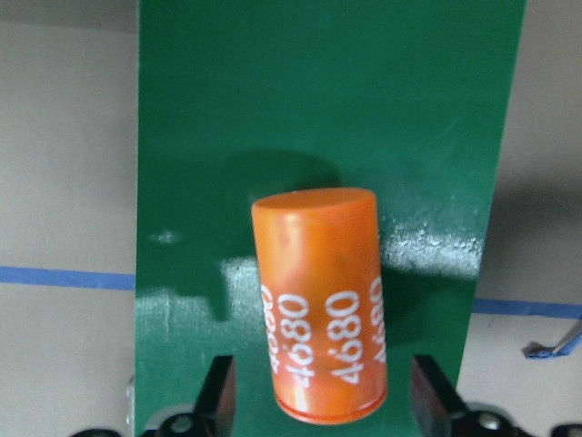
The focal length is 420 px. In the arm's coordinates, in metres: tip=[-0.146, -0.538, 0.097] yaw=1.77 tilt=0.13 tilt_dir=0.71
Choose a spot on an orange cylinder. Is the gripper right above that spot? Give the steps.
Orange cylinder: at (316, 236)
Spot straight below the gripper: (325, 371)
Offset right in the picture ≈ -0.005 m
Offset up in the picture ≈ 0.056 m
Picture right, in the arm's axes = (cos(yaw), sin(yaw)) = (cos(1.77), sin(1.77)) = (-0.198, 0.980)
Picture up, in the arm's axes = (-sin(yaw), cos(yaw)) = (-0.980, -0.198)
Move = offset right · picture right + offset up · picture up = -0.005 · (-0.198, 0.980) + 0.056 · (-0.980, -0.198) = (-0.054, -0.016) m
Target = tip + move = (-0.146, -0.538) + (-0.054, -0.016) = (-0.200, -0.554) m
Distance to move = √((-0.054)² + (-0.016)²) = 0.056 m
Lined up (within 0.02 m)? 0.056 ≥ 0.02, so no
